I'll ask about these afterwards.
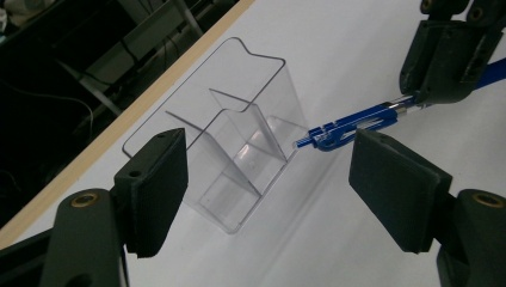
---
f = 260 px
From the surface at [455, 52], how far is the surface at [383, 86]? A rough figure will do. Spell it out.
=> One hundred thirty-seven millimetres
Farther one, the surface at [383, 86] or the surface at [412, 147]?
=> The surface at [383, 86]
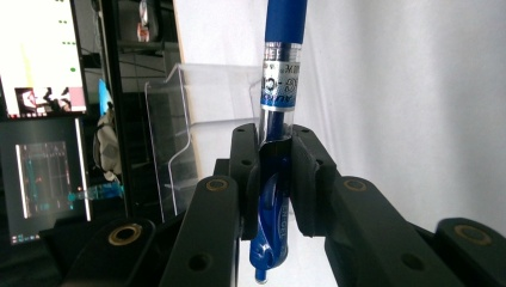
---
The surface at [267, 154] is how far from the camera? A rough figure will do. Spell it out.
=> One hundred millimetres
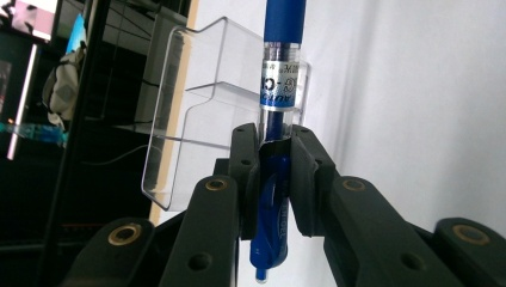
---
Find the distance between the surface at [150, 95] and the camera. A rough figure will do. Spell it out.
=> One thousand six hundred seventy-one millimetres
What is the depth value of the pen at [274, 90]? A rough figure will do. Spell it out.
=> Ninety-seven millimetres
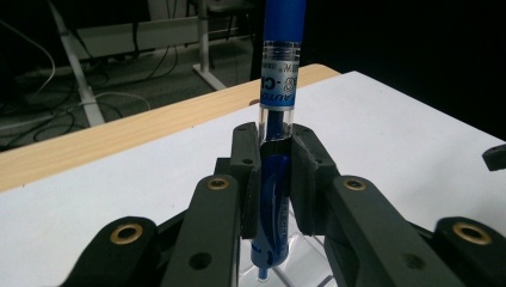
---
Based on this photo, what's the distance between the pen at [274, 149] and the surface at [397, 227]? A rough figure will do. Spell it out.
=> Fifty-three millimetres
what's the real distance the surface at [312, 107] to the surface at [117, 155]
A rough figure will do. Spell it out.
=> Two hundred ninety-nine millimetres
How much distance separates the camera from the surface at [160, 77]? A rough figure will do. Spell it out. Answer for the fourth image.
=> One thousand eight hundred nine millimetres
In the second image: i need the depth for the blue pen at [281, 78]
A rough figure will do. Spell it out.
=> Ninety-four millimetres
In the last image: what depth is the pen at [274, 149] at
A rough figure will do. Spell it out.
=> One hundred three millimetres
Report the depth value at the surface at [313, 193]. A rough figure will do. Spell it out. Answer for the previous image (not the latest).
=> Eighty-three millimetres
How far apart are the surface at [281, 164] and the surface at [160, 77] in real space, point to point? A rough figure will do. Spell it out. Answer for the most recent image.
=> One thousand eight hundred ninety-two millimetres
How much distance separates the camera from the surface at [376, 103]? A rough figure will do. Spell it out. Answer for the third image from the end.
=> One hundred forty-seven millimetres
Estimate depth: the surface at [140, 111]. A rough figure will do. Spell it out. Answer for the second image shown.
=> One thousand seven hundred sixty-six millimetres
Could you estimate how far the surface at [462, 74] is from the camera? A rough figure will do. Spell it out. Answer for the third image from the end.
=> One hundred eleven millimetres
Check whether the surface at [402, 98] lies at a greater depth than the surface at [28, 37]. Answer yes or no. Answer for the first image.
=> No
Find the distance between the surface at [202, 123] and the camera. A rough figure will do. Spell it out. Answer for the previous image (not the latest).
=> One hundred fifty-eight millimetres
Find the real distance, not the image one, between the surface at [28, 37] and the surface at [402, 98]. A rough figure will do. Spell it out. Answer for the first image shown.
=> One thousand one hundred eight millimetres
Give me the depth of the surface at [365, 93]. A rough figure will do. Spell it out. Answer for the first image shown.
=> Two hundred sixty millimetres
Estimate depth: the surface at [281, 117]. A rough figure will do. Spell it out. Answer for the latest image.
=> One hundred millimetres
